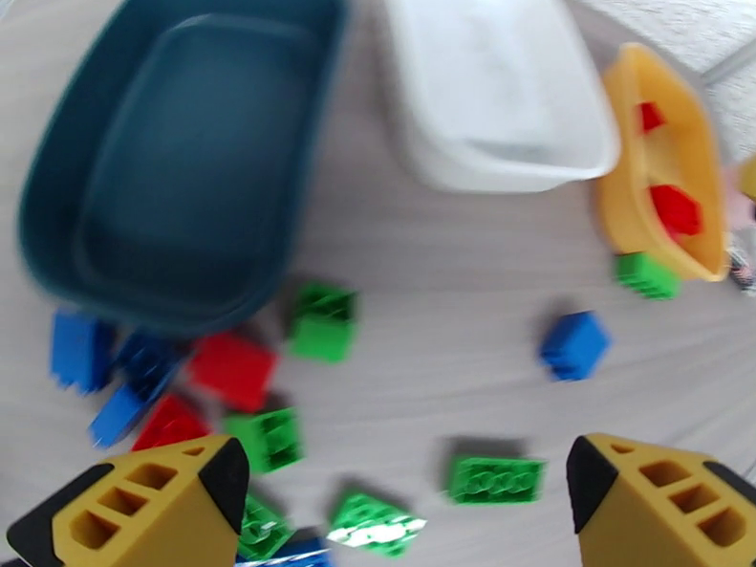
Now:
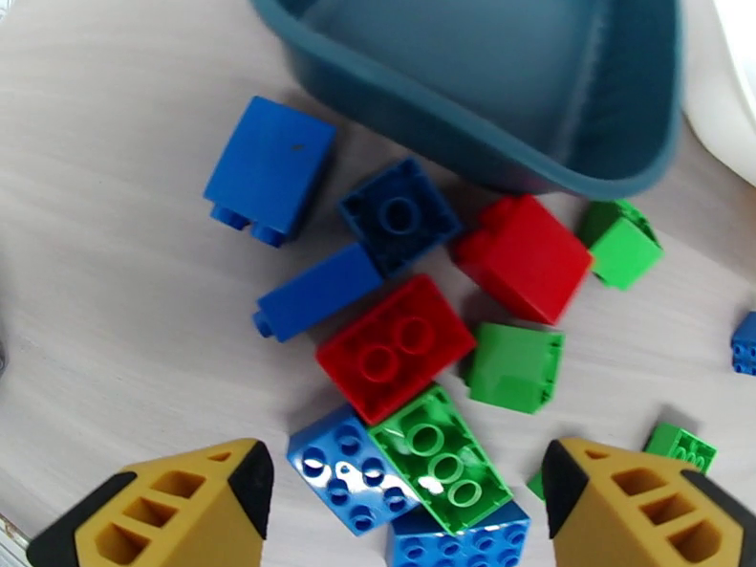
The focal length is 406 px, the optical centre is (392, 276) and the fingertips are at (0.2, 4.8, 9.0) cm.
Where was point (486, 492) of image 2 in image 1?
[272, 534]
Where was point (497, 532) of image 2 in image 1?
[301, 561]
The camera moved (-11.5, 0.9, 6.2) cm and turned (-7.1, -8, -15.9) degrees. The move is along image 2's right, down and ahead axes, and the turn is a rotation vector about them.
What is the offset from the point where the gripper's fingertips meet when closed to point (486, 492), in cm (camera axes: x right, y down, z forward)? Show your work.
Match in image 1: (272, 534)
Lens distortion: too large to triangulate
Depth ≈ 14.5 cm
Right of the camera ≈ 3.9 cm
Down from the camera ≈ 9.0 cm
From the fingertips = (right, down, depth) - fingertips = (3.9, 9.0, 14.5) - (0.2, 4.8, 9.0) = (3.7, 4.2, 5.5) cm
Would the fingertips close on that exact spot? no
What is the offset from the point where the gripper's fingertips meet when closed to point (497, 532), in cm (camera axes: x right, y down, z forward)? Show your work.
Match in image 1: (301, 561)
Lens distortion: too large to triangulate
Depth ≈ 14.8 cm
Right of the camera ≈ 4.7 cm
Down from the camera ≈ 11.5 cm
From the fingertips = (right, down, depth) - fingertips = (4.7, 11.5, 14.8) - (0.2, 4.8, 9.0) = (4.5, 6.7, 5.8) cm
Would the fingertips close on that exact spot? no
